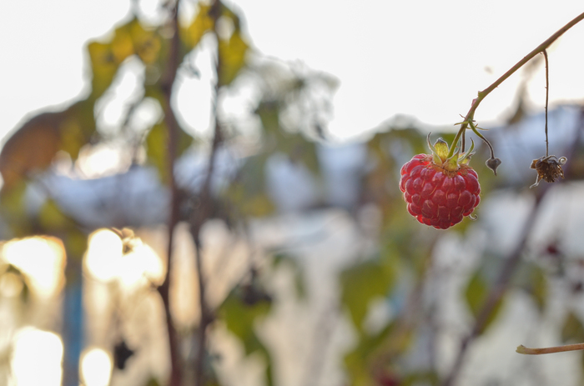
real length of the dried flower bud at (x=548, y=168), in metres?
The real-world length of the dried flower bud at (x=548, y=168) comes to approximately 0.010 metres.

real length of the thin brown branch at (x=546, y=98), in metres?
The real-world length of the thin brown branch at (x=546, y=98) comes to approximately 0.021 metres.

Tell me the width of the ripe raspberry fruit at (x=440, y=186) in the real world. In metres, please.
The ripe raspberry fruit at (x=440, y=186) measures 0.018 metres across.

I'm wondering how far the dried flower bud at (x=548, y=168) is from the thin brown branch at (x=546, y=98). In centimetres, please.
In the real scene, the thin brown branch at (x=546, y=98) and the dried flower bud at (x=548, y=168) are separated by 2.1 centimetres, point to point.

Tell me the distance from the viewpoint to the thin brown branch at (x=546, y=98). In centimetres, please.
In camera coordinates, the thin brown branch at (x=546, y=98) has a depth of 16.0 centimetres.

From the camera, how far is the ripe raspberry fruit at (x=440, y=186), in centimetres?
Measured from the camera, the ripe raspberry fruit at (x=440, y=186) is 19.0 centimetres away.

